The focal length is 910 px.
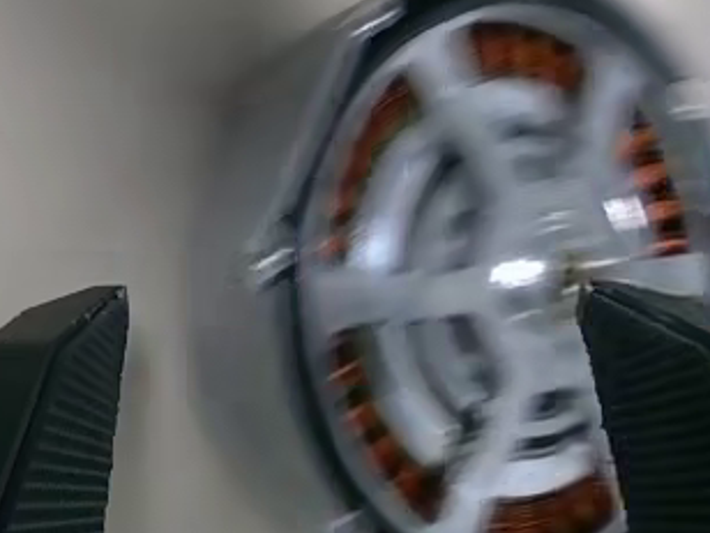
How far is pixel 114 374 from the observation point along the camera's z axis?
10.3 centimetres

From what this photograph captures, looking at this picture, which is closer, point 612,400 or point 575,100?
point 612,400

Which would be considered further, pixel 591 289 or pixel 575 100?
pixel 575 100

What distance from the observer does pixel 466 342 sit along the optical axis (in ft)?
0.43

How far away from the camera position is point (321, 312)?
0.12 metres

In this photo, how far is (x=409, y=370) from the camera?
0.411 feet

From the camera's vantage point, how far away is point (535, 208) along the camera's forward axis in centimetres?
13.8

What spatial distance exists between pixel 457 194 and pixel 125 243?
47mm

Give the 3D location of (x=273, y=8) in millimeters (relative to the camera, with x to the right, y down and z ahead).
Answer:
(-13, -42, 145)

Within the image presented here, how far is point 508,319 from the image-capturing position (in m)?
0.13

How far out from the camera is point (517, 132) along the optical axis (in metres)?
0.14

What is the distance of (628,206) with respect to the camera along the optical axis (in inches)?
5.78

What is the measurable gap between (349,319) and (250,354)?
0.01 m

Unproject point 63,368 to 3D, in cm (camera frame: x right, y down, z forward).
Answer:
(-2.4, 0.9, 7.5)

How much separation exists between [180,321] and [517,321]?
0.05 m

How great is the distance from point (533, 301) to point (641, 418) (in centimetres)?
4.4

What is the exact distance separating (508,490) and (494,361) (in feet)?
0.06

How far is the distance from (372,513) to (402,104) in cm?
5.4

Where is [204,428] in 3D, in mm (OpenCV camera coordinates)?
(-22, 23, 132)

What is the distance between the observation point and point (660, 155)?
150mm

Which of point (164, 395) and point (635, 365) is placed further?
point (164, 395)
